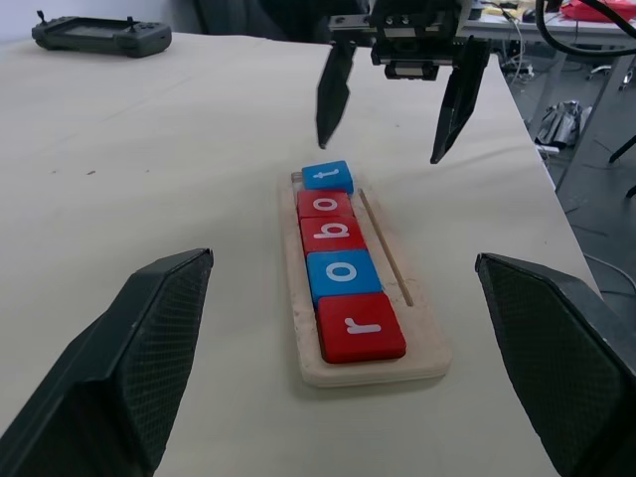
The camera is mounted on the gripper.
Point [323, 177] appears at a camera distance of 26.9 centimeters.
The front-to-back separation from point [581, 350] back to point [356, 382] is 9.3 centimeters.
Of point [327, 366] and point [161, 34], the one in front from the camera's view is point [327, 366].
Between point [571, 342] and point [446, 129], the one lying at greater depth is point [446, 129].
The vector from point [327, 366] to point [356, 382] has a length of 1.3 centimeters.
